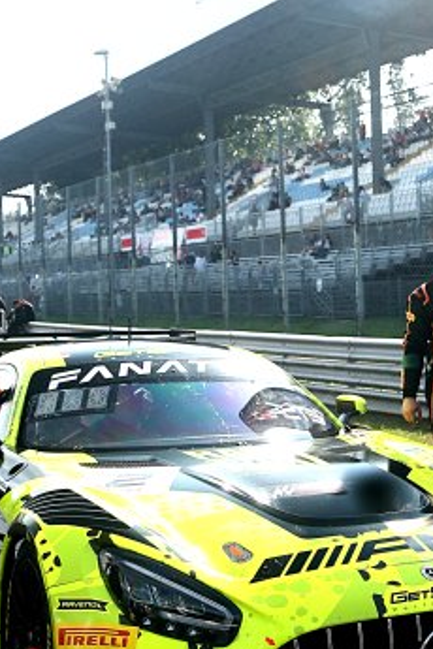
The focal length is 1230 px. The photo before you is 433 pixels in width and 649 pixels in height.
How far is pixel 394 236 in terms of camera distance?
18.7 metres

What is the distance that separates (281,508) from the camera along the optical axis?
12.1 feet

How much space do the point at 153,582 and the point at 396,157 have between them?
17966 millimetres

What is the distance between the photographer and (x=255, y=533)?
11.5ft

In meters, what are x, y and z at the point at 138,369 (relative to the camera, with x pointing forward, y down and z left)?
(5.08, 0.19, 0.32)

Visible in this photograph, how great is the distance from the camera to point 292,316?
70.2ft

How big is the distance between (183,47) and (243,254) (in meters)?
10.2

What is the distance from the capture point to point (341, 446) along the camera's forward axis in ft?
15.3

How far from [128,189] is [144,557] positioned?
23315 millimetres

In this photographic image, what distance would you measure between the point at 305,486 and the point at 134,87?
32969mm

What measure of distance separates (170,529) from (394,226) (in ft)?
51.2

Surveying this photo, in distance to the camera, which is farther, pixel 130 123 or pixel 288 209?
pixel 130 123

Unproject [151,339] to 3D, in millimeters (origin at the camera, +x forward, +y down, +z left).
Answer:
(5842, 72, 303)

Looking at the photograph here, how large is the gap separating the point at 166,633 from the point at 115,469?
1.13 metres

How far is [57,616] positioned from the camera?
3.38m

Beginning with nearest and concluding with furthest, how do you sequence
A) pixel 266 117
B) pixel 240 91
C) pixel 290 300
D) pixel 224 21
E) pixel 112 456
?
pixel 112 456 → pixel 290 300 → pixel 224 21 → pixel 240 91 → pixel 266 117

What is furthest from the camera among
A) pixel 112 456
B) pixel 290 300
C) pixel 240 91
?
pixel 240 91

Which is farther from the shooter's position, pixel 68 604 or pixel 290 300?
pixel 290 300

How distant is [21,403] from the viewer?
4909 mm

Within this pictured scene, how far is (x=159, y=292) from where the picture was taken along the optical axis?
25553mm

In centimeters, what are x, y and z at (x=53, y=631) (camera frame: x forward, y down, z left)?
(338, 84, 44)

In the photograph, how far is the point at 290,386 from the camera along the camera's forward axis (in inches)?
207

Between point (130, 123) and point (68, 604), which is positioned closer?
point (68, 604)
